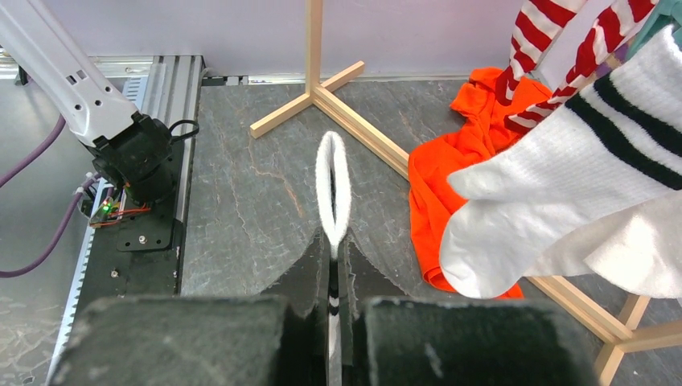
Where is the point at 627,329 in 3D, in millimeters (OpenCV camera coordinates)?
(366, 171, 437)

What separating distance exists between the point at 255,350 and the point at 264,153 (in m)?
0.57

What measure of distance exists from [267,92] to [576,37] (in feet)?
2.04

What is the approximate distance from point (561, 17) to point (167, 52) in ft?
2.17

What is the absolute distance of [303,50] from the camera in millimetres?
702

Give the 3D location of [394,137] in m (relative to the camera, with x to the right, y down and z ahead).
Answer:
(0.099, -0.101, 0.623)

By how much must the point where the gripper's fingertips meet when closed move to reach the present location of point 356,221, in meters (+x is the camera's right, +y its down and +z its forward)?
(0.028, 0.025, 0.378)

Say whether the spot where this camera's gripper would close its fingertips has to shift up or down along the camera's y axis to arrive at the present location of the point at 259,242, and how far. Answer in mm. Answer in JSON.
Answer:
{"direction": "down", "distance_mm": 52}

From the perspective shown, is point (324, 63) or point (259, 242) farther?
point (324, 63)

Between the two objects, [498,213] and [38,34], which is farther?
[38,34]

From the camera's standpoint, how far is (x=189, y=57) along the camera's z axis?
68.3 cm

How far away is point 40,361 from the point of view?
0.40m

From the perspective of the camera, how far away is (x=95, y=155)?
15.86 inches

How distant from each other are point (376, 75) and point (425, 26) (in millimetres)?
136

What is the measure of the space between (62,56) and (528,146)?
0.42m

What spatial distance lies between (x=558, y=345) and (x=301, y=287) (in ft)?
0.20

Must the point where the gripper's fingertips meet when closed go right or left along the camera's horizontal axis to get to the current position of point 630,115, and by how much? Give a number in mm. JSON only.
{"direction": "right", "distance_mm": 131}

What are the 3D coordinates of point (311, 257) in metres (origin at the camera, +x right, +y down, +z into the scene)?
(-0.008, 0.019, 0.105)

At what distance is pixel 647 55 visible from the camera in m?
0.14

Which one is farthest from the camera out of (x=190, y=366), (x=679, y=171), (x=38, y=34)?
(x=38, y=34)

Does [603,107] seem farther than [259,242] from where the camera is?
No

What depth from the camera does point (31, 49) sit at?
32.2cm

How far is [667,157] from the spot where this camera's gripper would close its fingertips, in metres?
0.15

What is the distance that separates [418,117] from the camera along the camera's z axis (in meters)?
0.66

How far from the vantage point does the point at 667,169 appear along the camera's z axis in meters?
0.16

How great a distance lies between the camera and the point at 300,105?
2.059 ft

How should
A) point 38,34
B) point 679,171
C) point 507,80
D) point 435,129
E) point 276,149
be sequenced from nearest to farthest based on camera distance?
point 679,171
point 38,34
point 507,80
point 276,149
point 435,129
